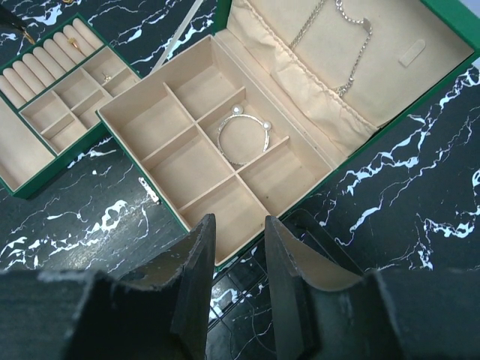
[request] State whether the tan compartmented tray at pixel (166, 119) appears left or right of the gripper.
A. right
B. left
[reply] B
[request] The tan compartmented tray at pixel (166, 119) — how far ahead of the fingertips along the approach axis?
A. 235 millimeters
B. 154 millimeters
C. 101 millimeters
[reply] A
